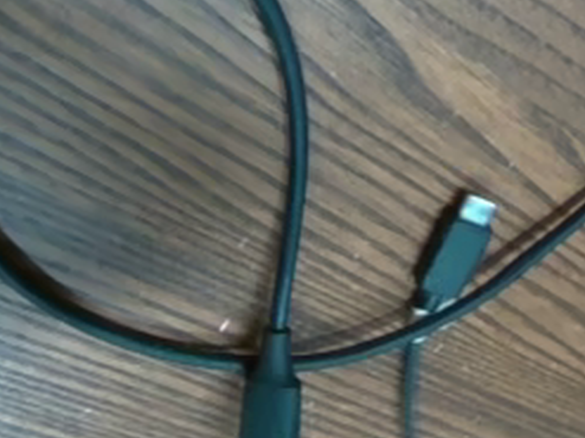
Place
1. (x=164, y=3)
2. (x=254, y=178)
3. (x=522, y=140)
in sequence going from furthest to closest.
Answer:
(x=522, y=140) → (x=254, y=178) → (x=164, y=3)

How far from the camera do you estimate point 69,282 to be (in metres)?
0.17

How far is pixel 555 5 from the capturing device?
178 mm

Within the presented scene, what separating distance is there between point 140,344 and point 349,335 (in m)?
0.06

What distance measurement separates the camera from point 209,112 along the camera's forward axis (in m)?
0.16

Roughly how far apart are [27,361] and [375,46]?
0.10 metres

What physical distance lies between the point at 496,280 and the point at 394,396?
1.71 inches

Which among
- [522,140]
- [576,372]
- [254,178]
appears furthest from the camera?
[576,372]

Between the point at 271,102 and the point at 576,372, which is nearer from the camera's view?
the point at 271,102

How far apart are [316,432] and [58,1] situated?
0.438ft

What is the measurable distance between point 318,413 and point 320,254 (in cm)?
5.0

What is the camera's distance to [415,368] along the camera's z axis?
21.6 cm

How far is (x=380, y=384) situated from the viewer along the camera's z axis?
0.704 feet

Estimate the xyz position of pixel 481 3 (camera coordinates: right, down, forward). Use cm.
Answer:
(4.3, -4.9, 17.0)

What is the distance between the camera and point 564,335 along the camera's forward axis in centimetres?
23.2

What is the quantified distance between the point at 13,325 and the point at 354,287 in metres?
0.08

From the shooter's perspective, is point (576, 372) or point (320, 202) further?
point (576, 372)

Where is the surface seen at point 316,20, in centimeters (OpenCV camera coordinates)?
(0.5, -4.2, 15.8)

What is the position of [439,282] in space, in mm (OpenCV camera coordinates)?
(38, 16, 202)

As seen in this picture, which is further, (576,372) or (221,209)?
(576,372)

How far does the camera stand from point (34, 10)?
13.9cm

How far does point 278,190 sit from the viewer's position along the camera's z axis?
0.17 metres

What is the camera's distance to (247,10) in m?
0.15
